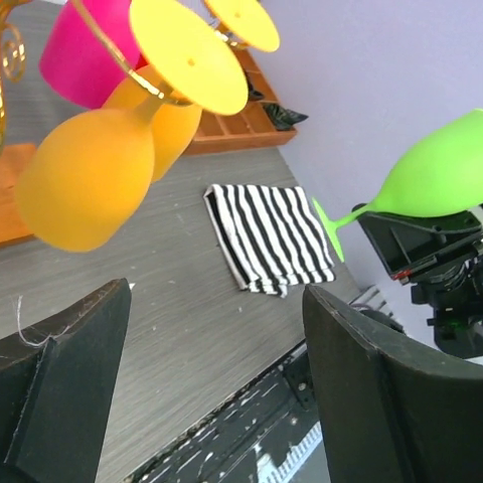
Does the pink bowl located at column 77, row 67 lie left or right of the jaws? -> left
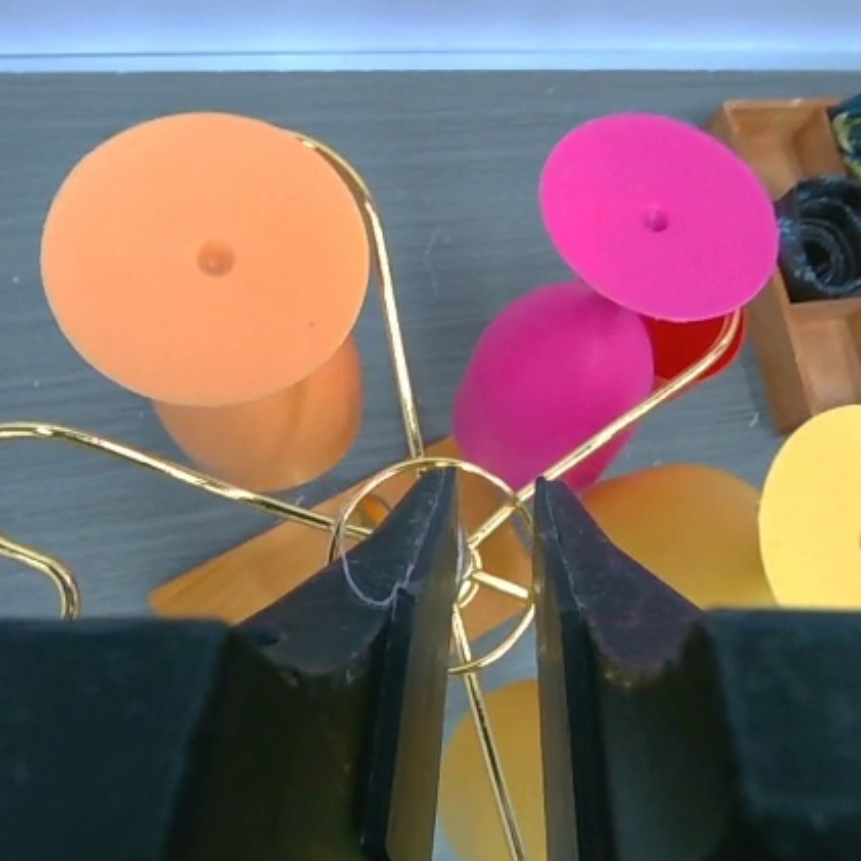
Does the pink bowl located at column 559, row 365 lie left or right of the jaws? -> right
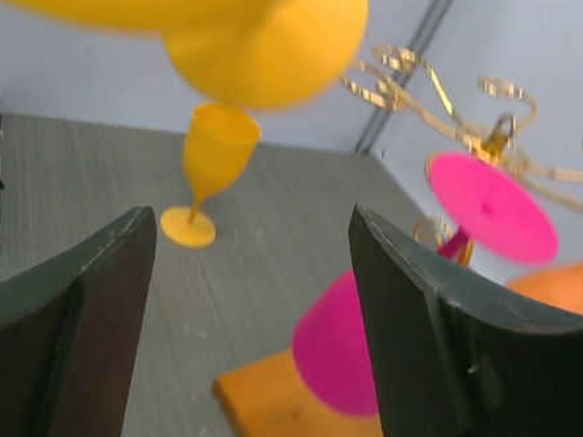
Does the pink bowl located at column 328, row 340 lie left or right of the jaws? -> right
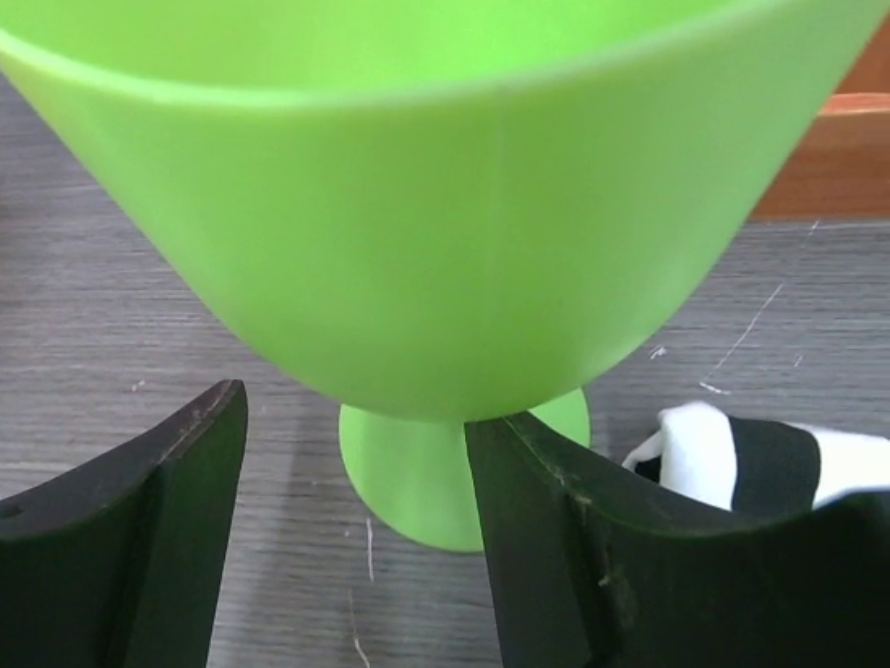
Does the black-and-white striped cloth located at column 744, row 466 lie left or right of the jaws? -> right
